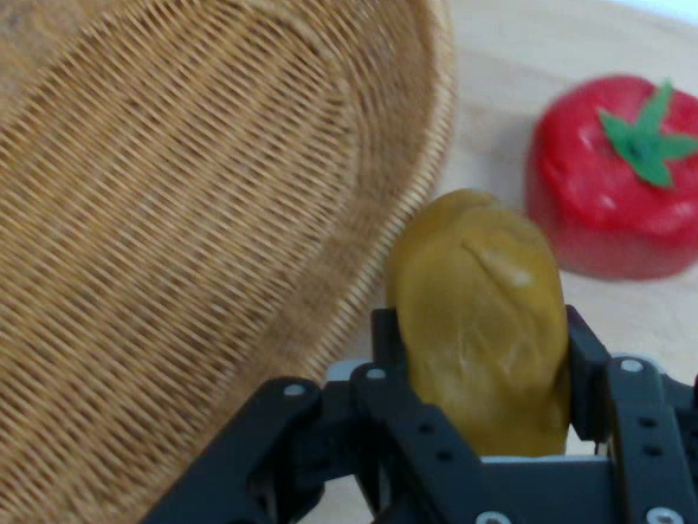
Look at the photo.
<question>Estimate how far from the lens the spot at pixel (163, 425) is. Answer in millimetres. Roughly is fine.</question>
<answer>302</answer>
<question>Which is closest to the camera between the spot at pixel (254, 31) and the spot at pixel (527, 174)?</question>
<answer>spot at pixel (527, 174)</answer>
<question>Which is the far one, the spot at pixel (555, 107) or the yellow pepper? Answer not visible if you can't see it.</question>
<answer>spot at pixel (555, 107)</answer>
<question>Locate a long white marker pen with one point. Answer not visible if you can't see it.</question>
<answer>not visible</answer>
